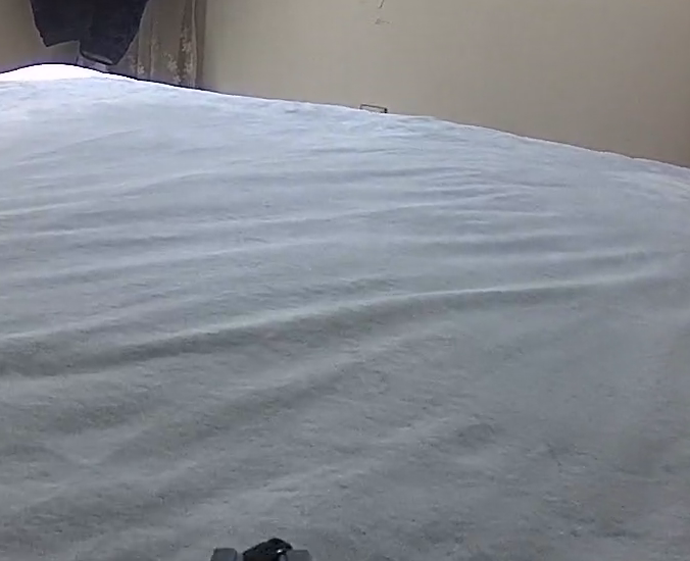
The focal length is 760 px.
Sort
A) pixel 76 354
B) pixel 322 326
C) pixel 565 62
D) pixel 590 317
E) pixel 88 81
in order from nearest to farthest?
1. pixel 76 354
2. pixel 322 326
3. pixel 590 317
4. pixel 88 81
5. pixel 565 62

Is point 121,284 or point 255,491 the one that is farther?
point 121,284

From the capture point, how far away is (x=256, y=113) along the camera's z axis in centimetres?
113.7

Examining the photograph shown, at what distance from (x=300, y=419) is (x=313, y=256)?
19.9 cm

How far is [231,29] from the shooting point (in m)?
2.399

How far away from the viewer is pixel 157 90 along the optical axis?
4.379 feet

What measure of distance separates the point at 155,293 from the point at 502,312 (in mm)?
188

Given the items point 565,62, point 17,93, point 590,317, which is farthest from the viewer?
point 565,62

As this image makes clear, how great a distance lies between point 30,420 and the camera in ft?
0.852

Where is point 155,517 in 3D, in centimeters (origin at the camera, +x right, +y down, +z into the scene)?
(-5.7, 7.2, 21.7)

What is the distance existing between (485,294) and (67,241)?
261 mm

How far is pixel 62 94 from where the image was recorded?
1.176 m

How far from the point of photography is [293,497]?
9.26 inches

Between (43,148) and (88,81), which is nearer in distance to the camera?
(43,148)

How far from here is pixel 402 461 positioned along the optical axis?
0.863 feet

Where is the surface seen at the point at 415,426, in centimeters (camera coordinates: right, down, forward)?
(2.8, 5.6, 28.8)

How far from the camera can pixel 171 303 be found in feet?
1.237

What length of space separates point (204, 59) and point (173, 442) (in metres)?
2.365

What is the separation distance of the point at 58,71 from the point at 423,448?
1.436 meters

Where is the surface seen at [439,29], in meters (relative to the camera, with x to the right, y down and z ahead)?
(0.295, -0.766, 2.210)

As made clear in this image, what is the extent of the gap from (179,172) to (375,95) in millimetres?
1736

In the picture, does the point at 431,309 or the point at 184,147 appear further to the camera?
the point at 184,147

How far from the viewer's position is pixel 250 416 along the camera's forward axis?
0.927 feet
